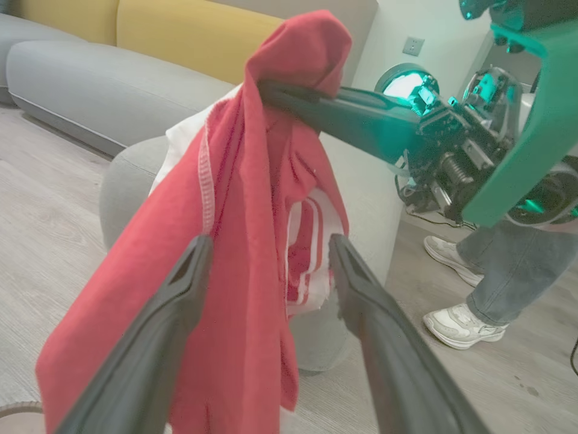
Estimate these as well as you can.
Comparing the surface at 526,352 and the surface at 397,16, the more distant object is the surface at 397,16.
The camera sees the seat @ 127,181 at a depth of 55.5 cm.
The surface at 274,62 is at a depth of 14.5 cm.
